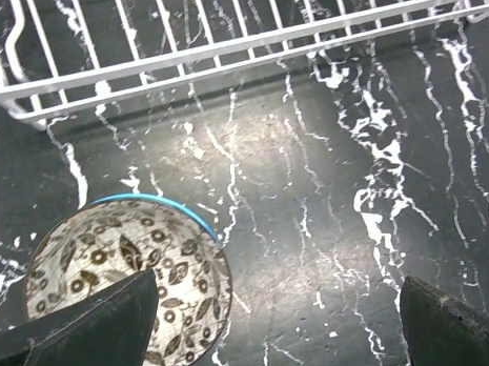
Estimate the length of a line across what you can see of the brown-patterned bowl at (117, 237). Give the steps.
True span ≈ 11.7 cm
Opposite edges: (50, 231), (222, 329)
Apparent span = √((222 - 50)² + (329 - 231)²) = 198 px
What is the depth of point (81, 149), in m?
0.312
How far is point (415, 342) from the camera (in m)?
0.129
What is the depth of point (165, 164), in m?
0.328
